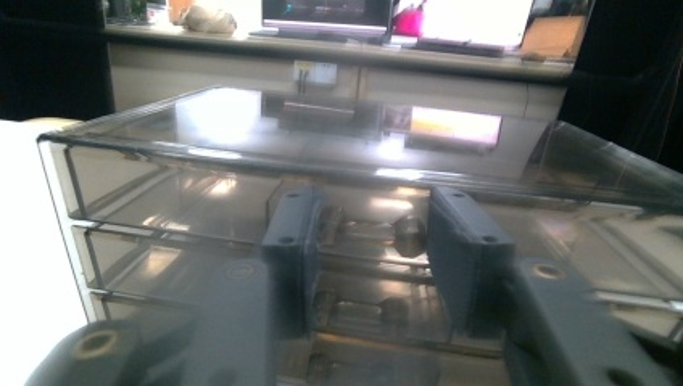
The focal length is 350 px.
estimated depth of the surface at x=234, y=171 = 0.10m
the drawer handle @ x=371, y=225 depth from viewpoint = 0.10m
